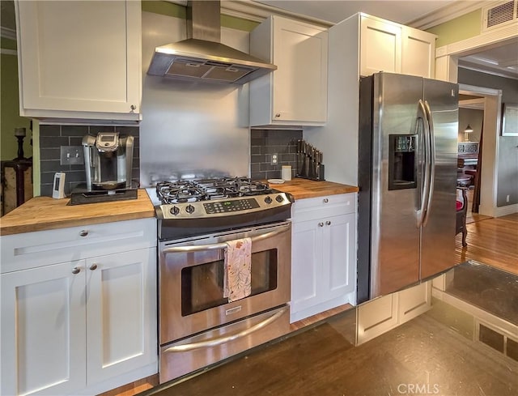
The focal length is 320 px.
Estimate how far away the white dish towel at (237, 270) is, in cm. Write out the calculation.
Edges: (238, 239), (237, 300)
Actual span ≈ 36.4 cm
Apparent span = √((238 − 237)² + (300 − 239)²) = 61 px
Distance = focal length × actual span ÷ apparent span = 320 × 36.4 ÷ 61 = 191.0 cm
